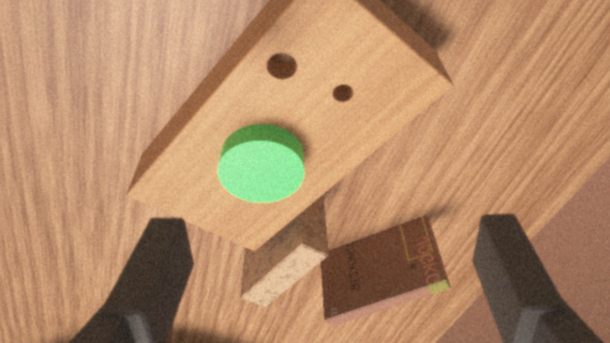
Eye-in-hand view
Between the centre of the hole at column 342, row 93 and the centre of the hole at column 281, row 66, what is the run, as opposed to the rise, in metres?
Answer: 0.024
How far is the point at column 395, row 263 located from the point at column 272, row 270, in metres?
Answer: 0.066
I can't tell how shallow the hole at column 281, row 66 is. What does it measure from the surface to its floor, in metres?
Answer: 0.011
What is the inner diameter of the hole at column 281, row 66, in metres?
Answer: 0.010
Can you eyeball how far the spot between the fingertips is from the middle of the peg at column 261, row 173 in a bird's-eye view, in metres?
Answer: 0.041
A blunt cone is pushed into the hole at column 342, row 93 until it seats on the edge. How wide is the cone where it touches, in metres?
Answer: 0.008
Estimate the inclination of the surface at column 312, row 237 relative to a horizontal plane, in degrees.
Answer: 90
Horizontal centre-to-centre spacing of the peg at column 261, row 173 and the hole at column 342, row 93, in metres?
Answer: 0.042
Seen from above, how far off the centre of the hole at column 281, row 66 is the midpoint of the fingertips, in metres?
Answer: 0.013
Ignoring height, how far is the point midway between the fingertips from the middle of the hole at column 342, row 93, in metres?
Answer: 0.011
